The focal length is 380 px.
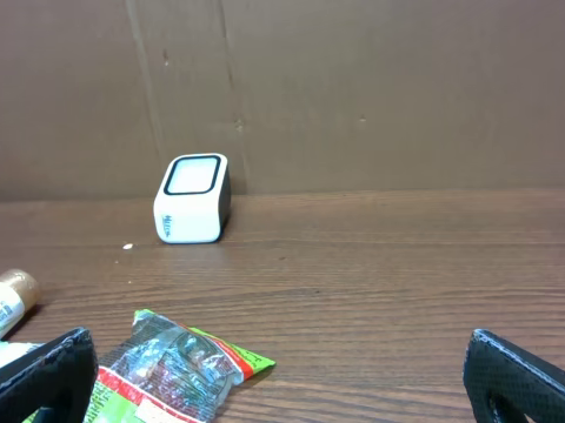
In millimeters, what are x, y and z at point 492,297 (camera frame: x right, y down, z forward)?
(205, 84, 372)

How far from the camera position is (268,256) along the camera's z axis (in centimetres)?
47.4

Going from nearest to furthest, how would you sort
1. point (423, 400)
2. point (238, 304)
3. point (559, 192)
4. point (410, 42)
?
point (423, 400)
point (238, 304)
point (410, 42)
point (559, 192)

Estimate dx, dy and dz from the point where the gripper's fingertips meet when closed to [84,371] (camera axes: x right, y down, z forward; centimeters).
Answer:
(-4.6, 0.4, -0.5)

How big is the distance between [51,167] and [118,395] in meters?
0.576

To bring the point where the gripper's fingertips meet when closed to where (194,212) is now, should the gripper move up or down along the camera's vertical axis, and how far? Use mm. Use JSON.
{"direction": "up", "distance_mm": 34}

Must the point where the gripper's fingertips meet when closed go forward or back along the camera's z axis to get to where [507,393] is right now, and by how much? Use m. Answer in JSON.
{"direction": "back", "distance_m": 0.017}

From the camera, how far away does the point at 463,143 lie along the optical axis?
57.6 cm

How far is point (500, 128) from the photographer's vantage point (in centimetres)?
56.0

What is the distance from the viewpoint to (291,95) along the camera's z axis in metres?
0.582

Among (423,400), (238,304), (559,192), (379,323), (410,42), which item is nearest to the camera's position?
(423,400)

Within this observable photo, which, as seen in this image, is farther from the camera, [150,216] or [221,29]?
[150,216]

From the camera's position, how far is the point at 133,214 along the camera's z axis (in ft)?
2.051

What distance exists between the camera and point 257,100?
592 millimetres

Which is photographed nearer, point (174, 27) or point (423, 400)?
point (423, 400)

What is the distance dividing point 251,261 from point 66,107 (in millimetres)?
443

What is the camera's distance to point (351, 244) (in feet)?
1.587

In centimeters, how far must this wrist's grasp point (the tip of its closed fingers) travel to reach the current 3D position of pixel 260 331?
27.6

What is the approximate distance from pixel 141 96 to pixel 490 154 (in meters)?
0.553

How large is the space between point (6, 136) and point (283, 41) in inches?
20.99

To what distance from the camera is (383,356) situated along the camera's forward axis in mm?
320

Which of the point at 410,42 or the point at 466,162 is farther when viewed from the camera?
the point at 466,162

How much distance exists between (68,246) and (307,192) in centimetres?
37.4

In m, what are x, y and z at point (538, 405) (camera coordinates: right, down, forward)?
(0.047, 0.036, 0.070)

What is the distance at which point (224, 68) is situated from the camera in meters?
0.579

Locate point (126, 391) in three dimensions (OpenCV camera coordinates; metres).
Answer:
(-0.109, 0.126, 0.264)
